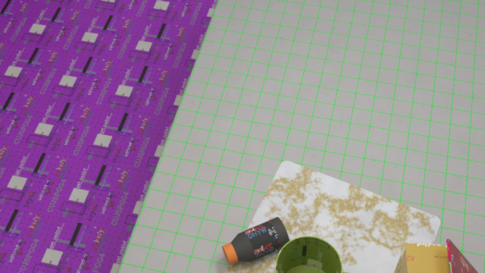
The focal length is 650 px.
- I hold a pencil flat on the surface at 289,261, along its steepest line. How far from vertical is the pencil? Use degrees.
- 3°
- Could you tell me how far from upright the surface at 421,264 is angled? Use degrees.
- 90°
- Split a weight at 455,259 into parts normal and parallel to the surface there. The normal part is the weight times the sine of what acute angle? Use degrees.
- 32°
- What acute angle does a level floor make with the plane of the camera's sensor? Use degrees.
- 34°
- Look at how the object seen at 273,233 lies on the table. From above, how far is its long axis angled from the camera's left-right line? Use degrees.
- 24°
